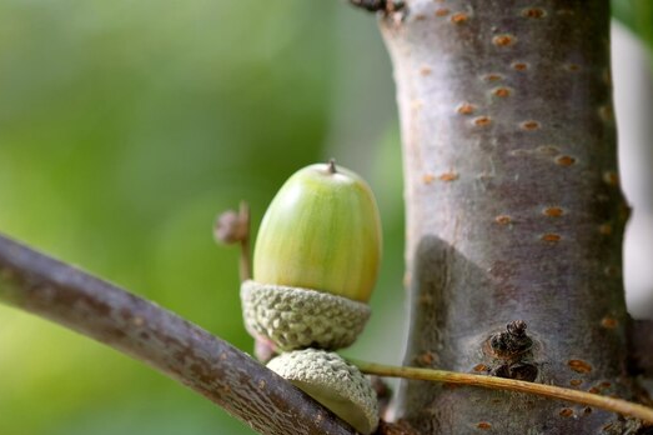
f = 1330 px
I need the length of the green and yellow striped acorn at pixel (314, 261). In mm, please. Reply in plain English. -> close to 25 mm
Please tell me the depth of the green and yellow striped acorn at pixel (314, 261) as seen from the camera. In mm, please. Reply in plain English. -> Roughly 177 mm from the viewpoint.
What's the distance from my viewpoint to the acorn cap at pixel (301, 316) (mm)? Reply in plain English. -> 176 mm from the camera.
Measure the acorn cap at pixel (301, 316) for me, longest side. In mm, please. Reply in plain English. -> It's 16 mm long.
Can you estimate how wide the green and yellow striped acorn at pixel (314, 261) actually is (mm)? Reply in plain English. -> My estimate is 17 mm.
